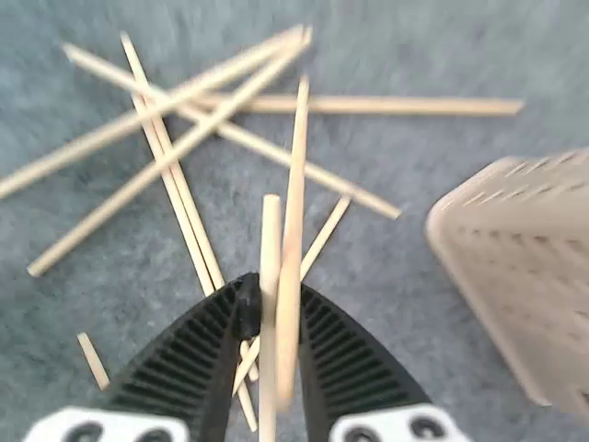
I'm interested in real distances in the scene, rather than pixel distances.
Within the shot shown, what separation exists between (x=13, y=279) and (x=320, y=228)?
0.171 metres

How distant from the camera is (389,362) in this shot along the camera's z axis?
95mm

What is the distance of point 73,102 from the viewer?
0.229 metres

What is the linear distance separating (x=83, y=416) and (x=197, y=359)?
2.6cm

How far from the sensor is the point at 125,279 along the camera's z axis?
9.13 inches

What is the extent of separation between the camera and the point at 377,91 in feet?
0.817

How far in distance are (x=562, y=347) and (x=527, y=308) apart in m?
0.021

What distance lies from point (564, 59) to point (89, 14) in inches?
11.22

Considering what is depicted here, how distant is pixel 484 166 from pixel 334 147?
3.61 inches

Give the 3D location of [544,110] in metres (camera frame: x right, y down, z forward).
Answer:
(0.151, -0.070, 0.260)

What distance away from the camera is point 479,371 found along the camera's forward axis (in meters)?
0.253

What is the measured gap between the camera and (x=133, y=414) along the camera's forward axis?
0.078 metres

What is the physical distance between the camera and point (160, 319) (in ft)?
0.768

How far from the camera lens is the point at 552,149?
26.1 centimetres

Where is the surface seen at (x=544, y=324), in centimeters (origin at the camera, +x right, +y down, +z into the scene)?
(10.7, 4.6, 18.4)

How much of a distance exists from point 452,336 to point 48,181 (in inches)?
9.75

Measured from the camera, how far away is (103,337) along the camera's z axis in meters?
0.232

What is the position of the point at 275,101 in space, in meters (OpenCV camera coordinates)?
(-0.016, -0.069, 0.238)
